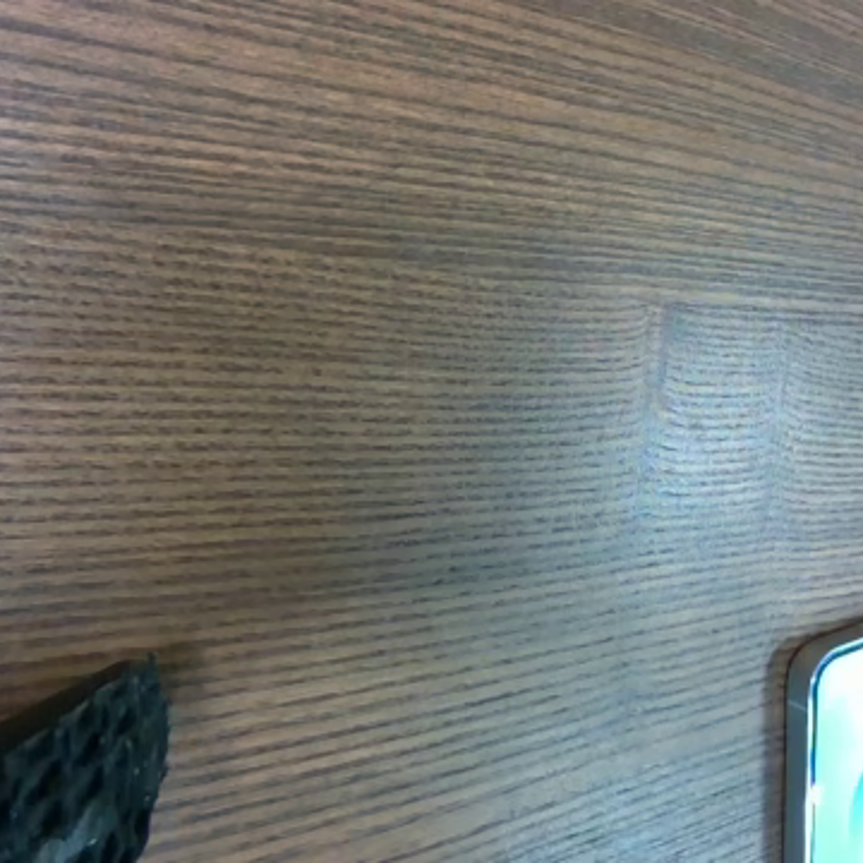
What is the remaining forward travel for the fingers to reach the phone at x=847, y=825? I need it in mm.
The phone at x=847, y=825 is 55 millimeters ahead.
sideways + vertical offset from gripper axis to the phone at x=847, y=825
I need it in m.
The sideways and vertical offset from the gripper's axis to the phone at x=847, y=825 is 0.074 meters right and 0.094 meters down.
